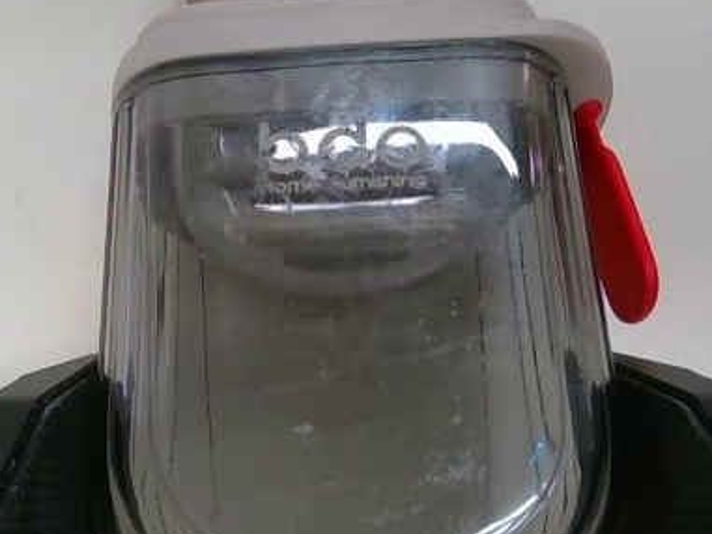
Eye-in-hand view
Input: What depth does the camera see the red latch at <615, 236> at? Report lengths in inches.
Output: around 4.1 in
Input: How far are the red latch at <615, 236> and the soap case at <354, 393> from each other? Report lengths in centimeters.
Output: around 4.3 cm
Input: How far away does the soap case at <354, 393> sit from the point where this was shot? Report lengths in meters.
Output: around 0.087 m
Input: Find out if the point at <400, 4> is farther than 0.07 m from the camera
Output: yes
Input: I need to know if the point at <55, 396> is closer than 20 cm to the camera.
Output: yes
